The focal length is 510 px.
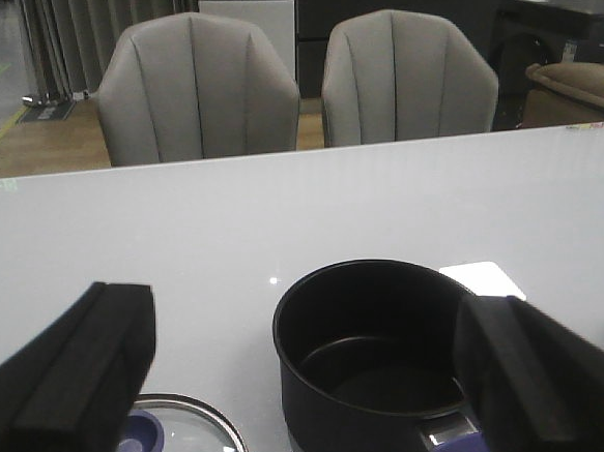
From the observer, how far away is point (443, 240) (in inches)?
25.63

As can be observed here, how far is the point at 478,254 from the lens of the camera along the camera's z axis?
62.2cm

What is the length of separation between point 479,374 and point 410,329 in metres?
0.38

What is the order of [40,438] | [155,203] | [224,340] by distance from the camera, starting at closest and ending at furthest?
[40,438] → [224,340] → [155,203]

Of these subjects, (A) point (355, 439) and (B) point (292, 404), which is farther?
(B) point (292, 404)

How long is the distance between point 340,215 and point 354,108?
68.2cm

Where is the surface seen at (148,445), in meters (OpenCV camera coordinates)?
(-0.100, 0.142, 0.341)

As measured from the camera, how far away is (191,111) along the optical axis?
1.31 m

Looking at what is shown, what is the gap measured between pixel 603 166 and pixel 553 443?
3.003ft

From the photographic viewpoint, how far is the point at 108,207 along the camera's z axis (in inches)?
28.65

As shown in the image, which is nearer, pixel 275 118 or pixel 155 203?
pixel 155 203

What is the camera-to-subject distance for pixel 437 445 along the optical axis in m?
0.30

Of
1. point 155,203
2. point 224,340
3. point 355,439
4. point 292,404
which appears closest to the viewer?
point 355,439

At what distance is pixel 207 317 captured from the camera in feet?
1.72

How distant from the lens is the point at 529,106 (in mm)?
1832

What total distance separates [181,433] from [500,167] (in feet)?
2.18

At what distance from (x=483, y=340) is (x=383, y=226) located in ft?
1.95

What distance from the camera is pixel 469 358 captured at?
0.327 ft

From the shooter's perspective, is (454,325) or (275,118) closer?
(454,325)

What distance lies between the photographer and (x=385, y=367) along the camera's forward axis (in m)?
0.45

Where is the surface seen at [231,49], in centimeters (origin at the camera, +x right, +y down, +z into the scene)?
(-17.8, -44.7, 127.1)

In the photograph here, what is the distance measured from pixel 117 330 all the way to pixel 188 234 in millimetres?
586

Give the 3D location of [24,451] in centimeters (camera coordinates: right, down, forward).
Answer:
(-3.8, 3.1, 7.1)
